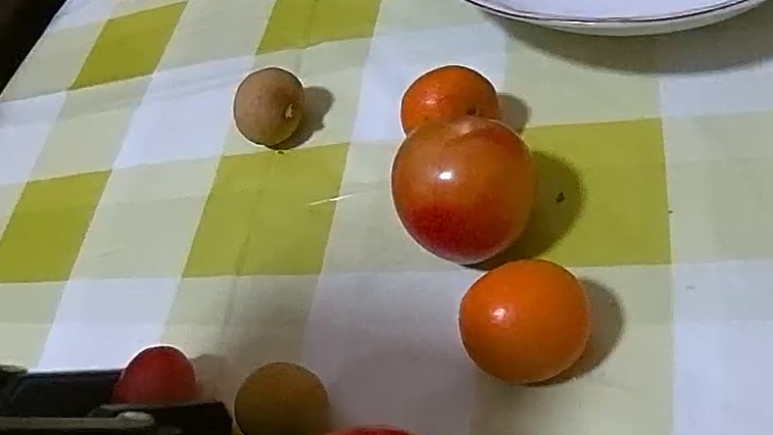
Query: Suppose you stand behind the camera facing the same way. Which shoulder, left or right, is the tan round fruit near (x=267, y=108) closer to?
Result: Left.
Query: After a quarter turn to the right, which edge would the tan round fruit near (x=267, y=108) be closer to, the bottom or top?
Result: Top.
